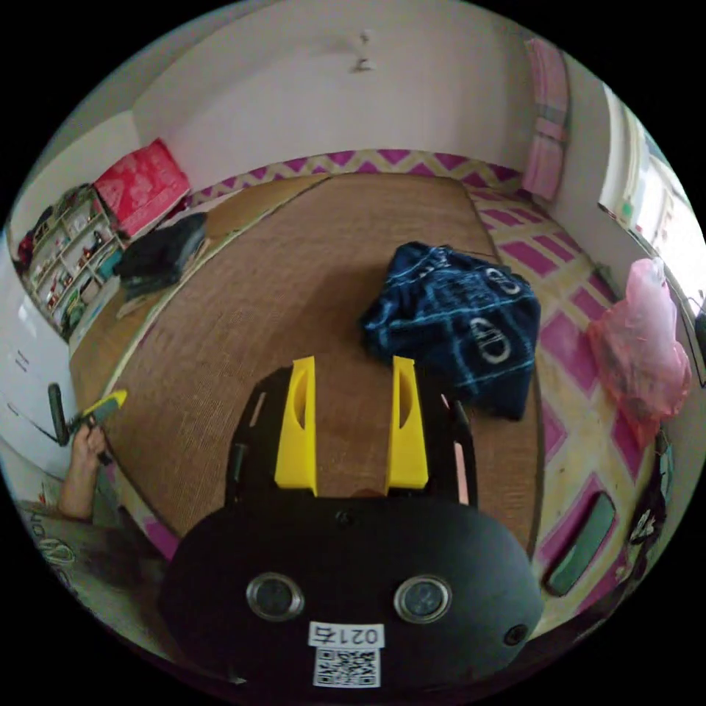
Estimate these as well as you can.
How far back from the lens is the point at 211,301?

Its depth is about 480 mm.

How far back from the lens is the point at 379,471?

Its depth is about 244 mm.

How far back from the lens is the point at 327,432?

Its depth is about 278 mm.

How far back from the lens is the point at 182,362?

Its depth is about 375 mm.

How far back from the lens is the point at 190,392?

Its depth is about 332 mm.

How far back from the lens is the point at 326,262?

Its depth is about 511 mm.

